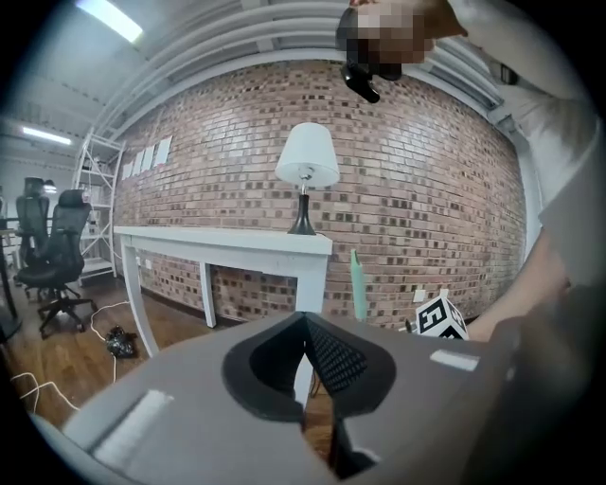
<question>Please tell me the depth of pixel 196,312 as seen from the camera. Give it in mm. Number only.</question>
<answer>970</answer>
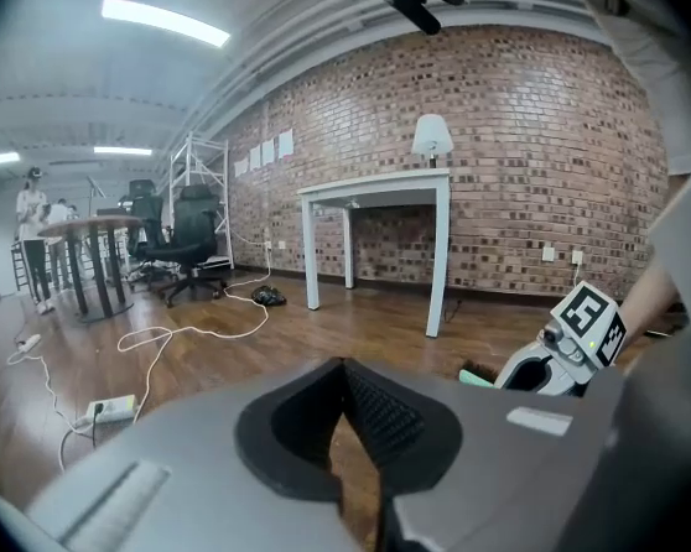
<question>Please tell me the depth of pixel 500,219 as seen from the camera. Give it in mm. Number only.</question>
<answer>1039</answer>
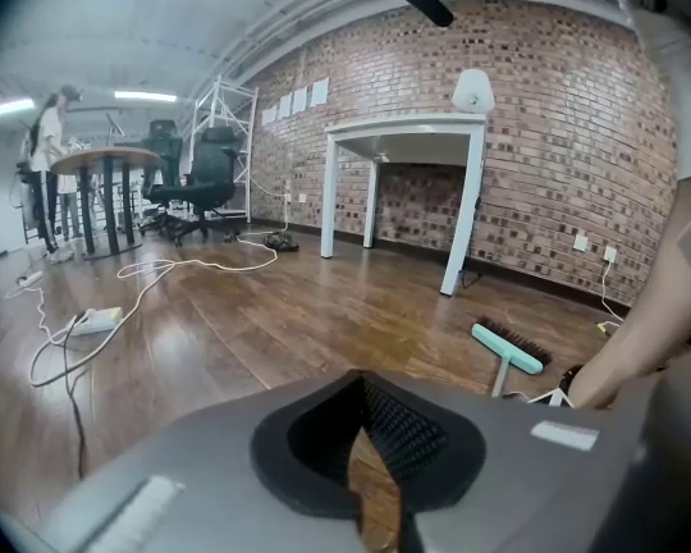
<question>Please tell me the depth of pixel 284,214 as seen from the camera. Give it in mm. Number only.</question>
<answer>2198</answer>
